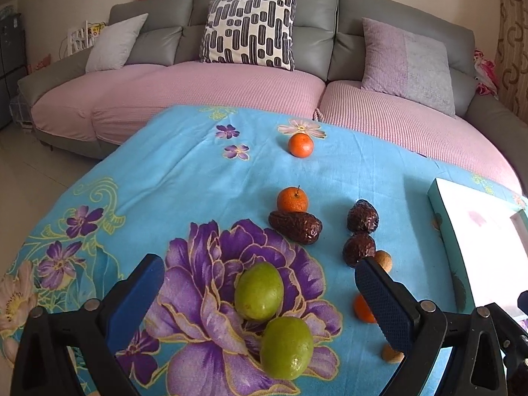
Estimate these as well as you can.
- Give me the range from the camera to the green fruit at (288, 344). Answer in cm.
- about 12.4 cm
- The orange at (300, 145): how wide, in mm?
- about 38 mm
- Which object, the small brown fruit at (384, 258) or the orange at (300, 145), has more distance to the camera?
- the orange
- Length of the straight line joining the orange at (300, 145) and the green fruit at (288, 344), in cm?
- about 26.1 cm
